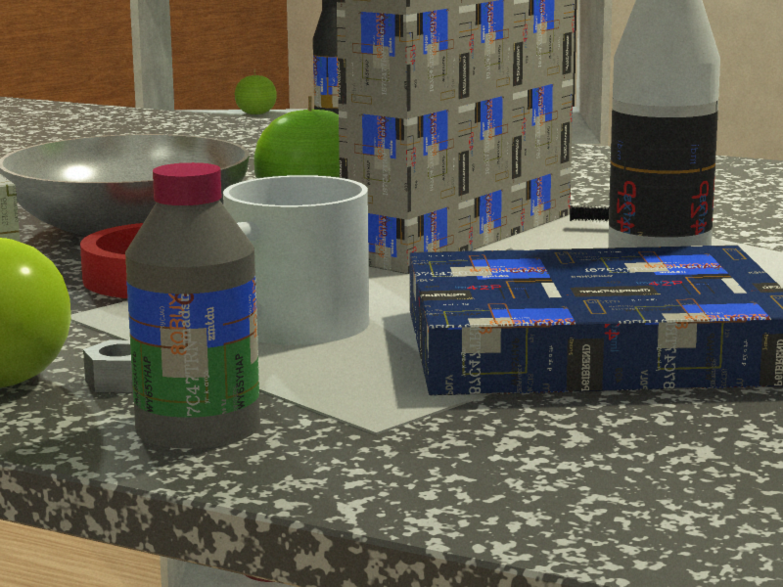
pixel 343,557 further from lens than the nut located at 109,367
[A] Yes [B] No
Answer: [B] No
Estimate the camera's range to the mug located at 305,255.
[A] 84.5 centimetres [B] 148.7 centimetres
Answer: [A] 84.5 centimetres
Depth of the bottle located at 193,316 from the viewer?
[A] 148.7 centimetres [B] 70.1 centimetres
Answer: [B] 70.1 centimetres
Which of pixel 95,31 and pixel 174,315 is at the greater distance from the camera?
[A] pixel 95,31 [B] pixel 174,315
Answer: [A] pixel 95,31
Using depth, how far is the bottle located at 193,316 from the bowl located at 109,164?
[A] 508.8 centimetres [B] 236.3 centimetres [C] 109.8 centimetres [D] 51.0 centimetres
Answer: [D] 51.0 centimetres
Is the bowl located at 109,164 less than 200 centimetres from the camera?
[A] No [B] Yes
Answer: [B] Yes
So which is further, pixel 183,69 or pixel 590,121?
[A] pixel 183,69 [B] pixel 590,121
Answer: [A] pixel 183,69
